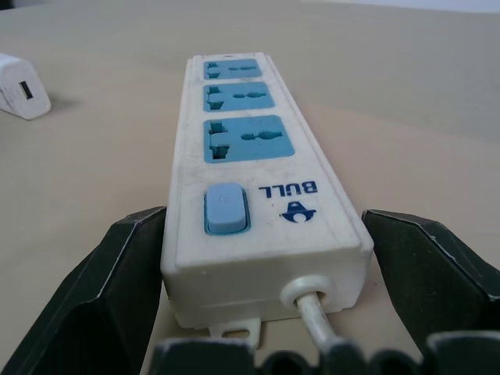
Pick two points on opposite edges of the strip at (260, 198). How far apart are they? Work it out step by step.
Physical size: about 5.8 cm
Edges: (170, 187), (355, 210)
Size in pixels = sqrt((355 - 170)^2 + (210 - 187)^2) = 186 px
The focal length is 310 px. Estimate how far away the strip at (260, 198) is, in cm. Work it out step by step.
Distance from the camera = focal length * physical size / size in pixels = 310 * 5.8 / 186 = 9.7 cm
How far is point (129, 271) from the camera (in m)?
0.069
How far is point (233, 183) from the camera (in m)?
0.094
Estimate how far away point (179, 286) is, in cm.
7.9
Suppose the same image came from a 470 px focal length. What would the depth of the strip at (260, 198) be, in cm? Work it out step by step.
Distance from the camera = focal length * physical size / size in pixels = 470 * 5.8 / 186 = 14.7 cm
